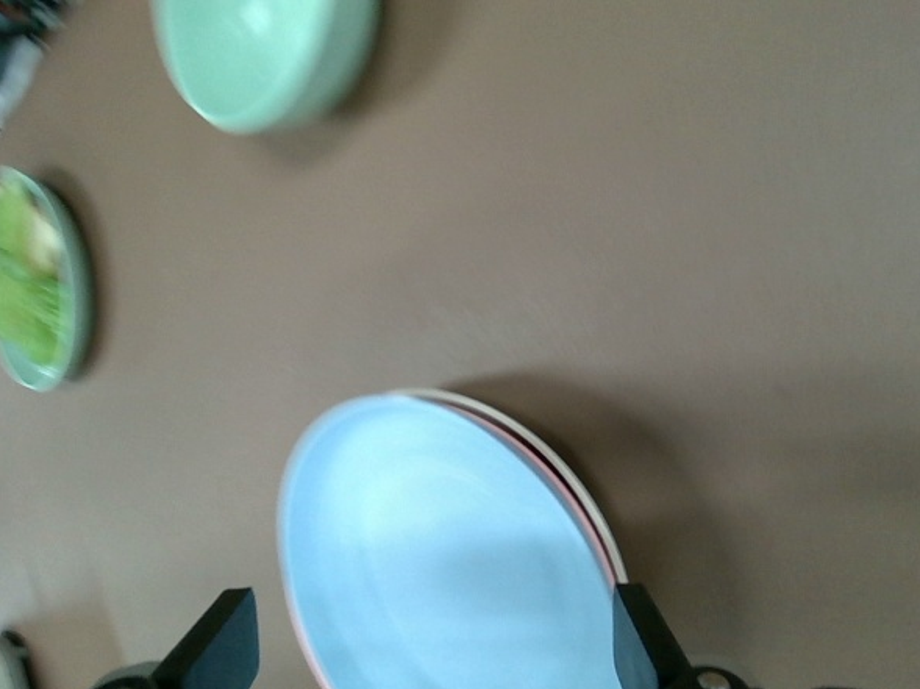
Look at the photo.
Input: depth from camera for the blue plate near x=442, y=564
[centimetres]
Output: 29.3 cm.
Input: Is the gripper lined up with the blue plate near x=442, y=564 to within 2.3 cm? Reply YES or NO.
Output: NO.
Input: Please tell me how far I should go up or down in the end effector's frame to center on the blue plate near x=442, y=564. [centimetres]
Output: Down 4.6 cm.
